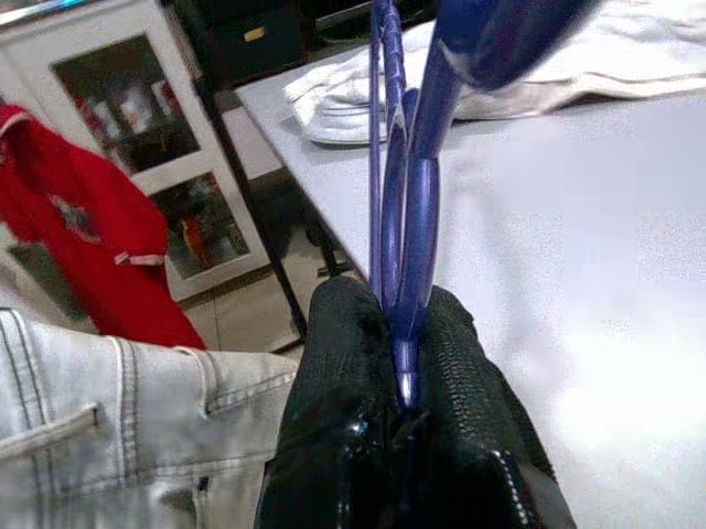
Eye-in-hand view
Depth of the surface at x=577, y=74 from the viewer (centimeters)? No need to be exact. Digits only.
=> 37
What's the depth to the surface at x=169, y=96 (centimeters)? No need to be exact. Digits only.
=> 107
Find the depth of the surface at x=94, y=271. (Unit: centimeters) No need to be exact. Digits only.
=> 79
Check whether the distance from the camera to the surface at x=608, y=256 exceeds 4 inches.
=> Yep
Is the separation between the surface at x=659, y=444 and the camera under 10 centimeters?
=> Nope
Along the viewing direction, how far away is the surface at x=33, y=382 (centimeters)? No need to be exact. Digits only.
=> 21
